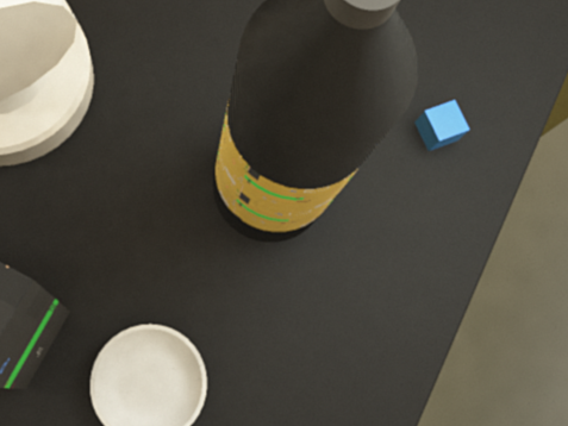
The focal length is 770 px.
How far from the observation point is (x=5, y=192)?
1.850ft

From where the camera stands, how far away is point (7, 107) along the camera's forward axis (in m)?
0.533

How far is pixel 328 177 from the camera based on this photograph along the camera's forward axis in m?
0.417

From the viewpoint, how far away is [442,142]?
1.987 feet

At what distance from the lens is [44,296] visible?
446 millimetres

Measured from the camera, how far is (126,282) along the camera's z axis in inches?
22.12

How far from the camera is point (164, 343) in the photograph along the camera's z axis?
548 mm

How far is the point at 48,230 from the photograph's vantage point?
56.2 centimetres
